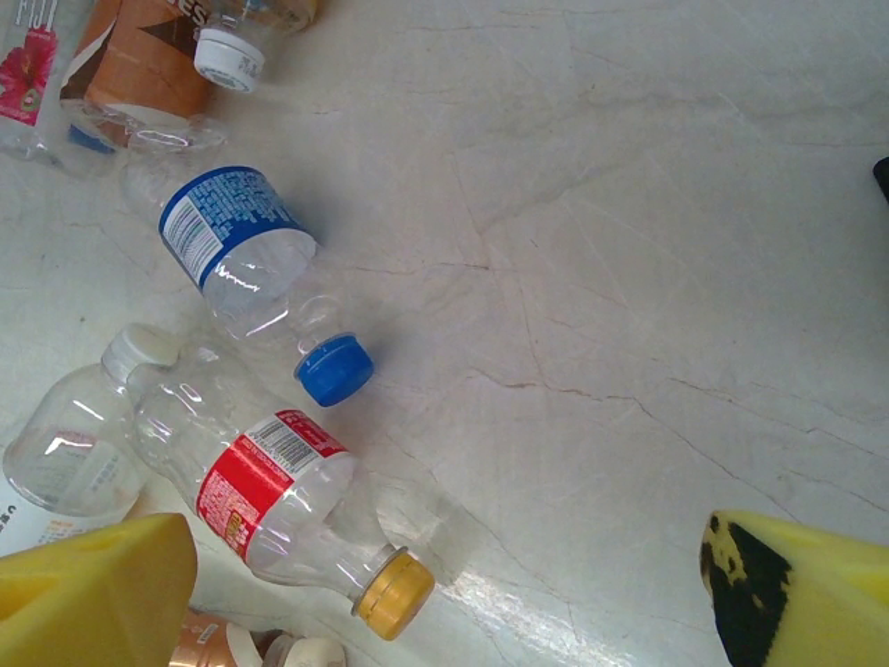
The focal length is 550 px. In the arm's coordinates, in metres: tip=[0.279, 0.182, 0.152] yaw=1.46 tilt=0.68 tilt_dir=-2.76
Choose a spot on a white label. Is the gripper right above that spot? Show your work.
White label: at (29, 527)
Going straight down, the gripper lands at: (566, 461)
Gap right in the picture ≈ -0.241 m
Gap up in the picture ≈ -0.032 m
Picture right, in the arm's axes = (cos(yaw), sin(yaw)) = (cos(1.46), sin(1.46)) = (0.111, 0.994)
Picture up, in the arm's axes = (-sin(yaw), cos(yaw)) = (-0.994, 0.111)
Move = gap right * picture right + gap up * picture up = -0.241 * (0.111, 0.994) + (-0.032) * (-0.994, 0.111) = (0.005, -0.243) m
Target = tip + move = (0.279, 0.182) + (0.005, -0.243) = (0.284, -0.061) m
Length of the move = sqrt(0.005^2 + (-0.243)^2) = 0.243 m
Lined up (within 0.02 m)? 0.243 >= 0.02, so no
